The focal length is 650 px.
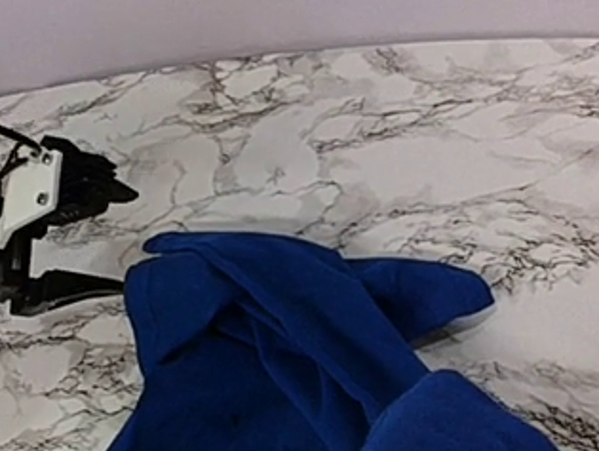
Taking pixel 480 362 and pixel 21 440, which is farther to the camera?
pixel 21 440

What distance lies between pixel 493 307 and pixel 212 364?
17.0 centimetres

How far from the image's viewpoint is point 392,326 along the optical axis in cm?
35.0

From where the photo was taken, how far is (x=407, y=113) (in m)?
0.490

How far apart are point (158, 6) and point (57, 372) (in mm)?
355

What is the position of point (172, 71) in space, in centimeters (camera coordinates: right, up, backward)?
(-13.1, 16.3, -66.0)

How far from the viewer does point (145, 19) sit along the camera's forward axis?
24.54 inches

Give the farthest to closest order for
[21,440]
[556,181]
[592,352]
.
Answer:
[21,440] > [556,181] > [592,352]

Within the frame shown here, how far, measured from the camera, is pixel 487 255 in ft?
1.292

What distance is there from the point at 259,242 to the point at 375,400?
0.137 m

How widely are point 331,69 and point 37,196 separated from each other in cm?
29.6

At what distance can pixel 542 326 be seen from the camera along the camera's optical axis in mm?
353

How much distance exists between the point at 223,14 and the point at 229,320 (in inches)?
12.99

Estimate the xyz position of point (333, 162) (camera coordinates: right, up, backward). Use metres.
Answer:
(0.026, 0.047, -0.491)

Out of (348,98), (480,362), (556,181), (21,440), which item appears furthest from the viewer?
(348,98)

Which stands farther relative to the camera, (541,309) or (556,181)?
(556,181)

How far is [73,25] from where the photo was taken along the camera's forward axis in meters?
0.662

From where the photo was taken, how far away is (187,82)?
63.5cm

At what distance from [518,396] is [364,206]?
177mm

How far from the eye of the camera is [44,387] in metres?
0.480

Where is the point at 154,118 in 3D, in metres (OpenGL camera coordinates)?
(-0.140, 0.106, -0.622)

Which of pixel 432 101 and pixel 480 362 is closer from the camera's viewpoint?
pixel 480 362

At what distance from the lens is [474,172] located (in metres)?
0.433
